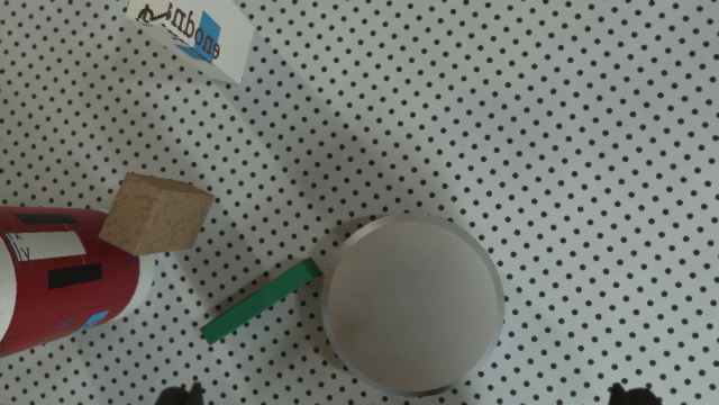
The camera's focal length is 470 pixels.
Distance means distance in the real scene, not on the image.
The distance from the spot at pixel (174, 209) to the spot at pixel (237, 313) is 0.059 meters.
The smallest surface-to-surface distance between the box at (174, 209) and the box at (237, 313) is 0.041 meters.
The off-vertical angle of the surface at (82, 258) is 0 degrees.
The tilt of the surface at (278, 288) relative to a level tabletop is 0 degrees.
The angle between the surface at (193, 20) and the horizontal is 90 degrees.
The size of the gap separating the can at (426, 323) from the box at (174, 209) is 0.077 meters.
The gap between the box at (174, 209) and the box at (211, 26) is 0.060 meters.
